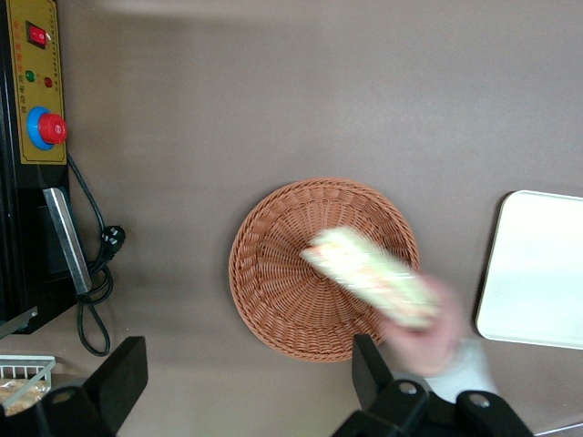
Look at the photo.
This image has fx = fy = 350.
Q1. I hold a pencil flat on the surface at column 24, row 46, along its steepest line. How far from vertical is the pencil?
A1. Around 4 deg.

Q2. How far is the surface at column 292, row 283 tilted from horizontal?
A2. Around 3 deg.

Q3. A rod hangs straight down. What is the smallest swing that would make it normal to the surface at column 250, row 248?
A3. Around 60 deg.

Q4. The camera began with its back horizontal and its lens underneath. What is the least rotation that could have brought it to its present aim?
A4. Around 8 deg.

